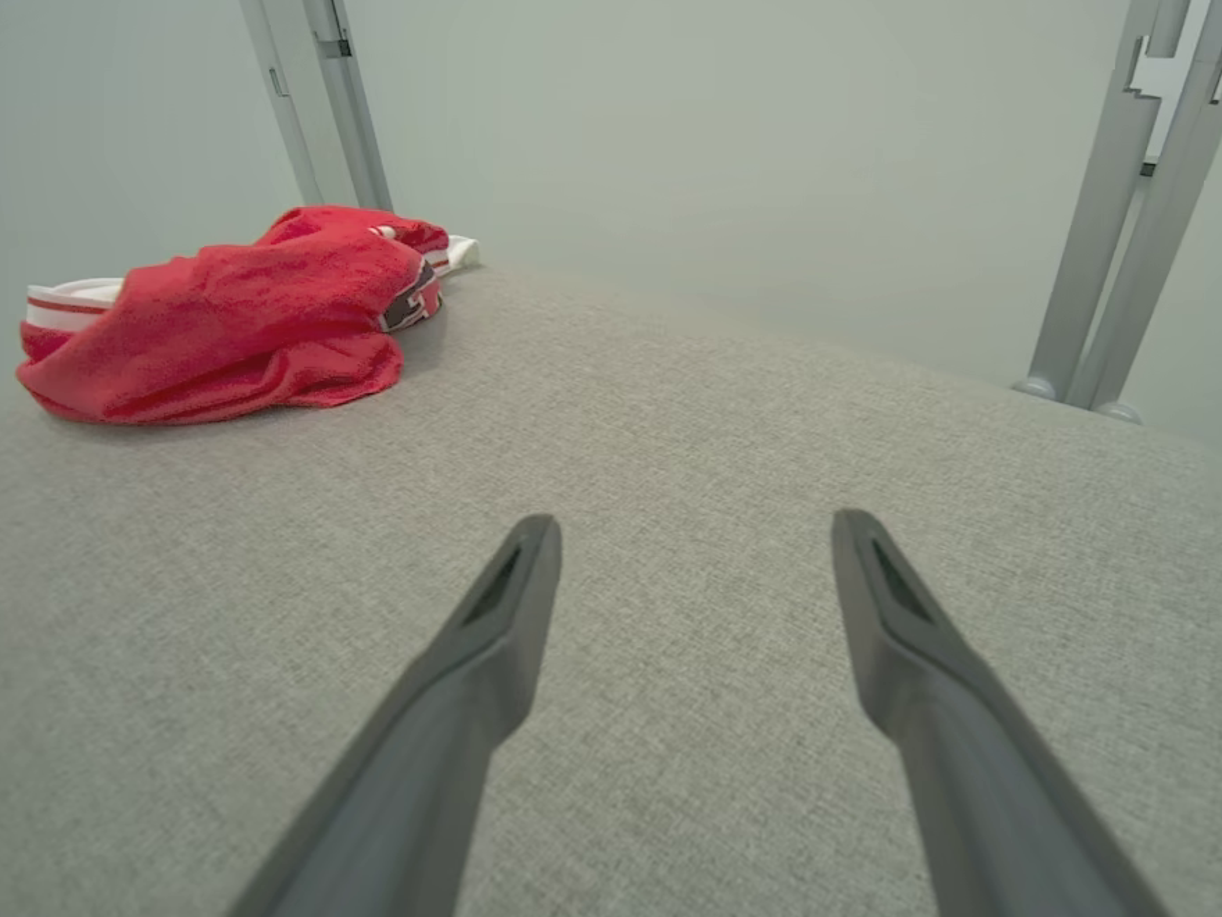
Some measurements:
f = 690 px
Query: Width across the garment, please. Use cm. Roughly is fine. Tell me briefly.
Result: Probably around 8 cm.
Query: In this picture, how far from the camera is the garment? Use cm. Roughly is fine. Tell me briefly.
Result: It's 31 cm away.
